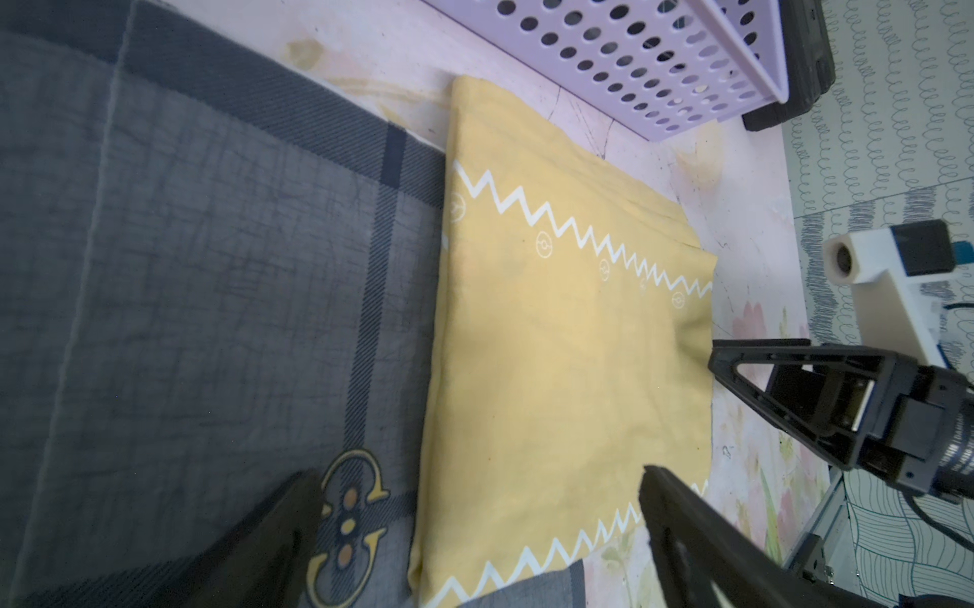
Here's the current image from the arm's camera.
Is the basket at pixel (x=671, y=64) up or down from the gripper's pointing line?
Up
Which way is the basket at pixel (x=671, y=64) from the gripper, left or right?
Right
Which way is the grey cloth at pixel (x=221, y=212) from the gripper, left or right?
Left
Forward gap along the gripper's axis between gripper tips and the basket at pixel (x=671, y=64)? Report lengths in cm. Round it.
~16 cm
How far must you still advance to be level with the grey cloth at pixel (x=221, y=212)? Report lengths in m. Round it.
~0.03 m
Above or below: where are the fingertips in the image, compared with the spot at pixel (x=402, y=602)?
Above
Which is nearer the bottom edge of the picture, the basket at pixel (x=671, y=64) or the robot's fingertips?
The robot's fingertips
